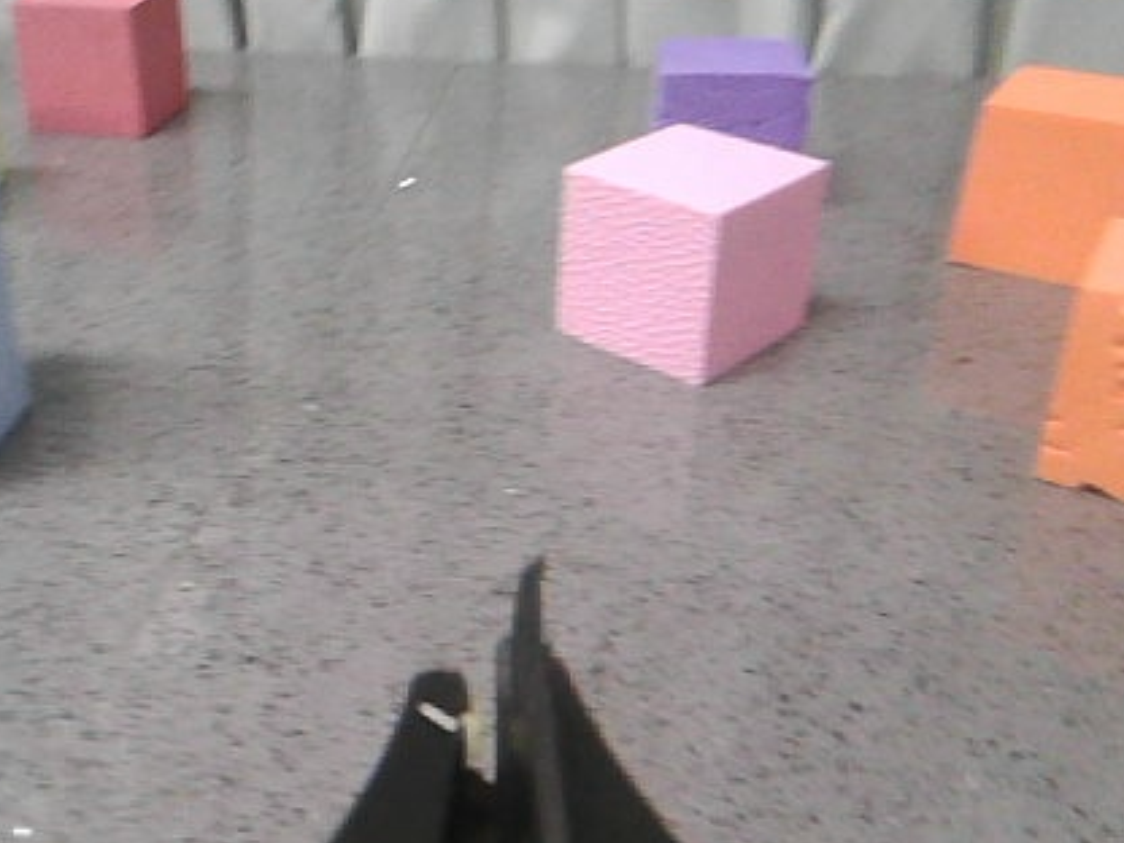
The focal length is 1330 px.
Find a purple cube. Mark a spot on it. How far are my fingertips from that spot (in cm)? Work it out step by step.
Where the fingertips would meet: pixel (501, 769), depth ≈ 11.7 cm
Purple cube: pixel (730, 85), depth ≈ 52.5 cm
Forward = object depth - fingertip depth = 52.5 - 11.7 = 40.8 cm
Right of the fingertips ≈ 10.1 cm
Down from the fingertips ≈ -15.7 cm
Total distance = √(forward² + right² + down²) = √(40.8² + 10.1² + (-15.7)²) = 44.9 cm
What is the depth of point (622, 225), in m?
0.420
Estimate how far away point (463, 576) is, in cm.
33.5
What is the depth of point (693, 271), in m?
0.407
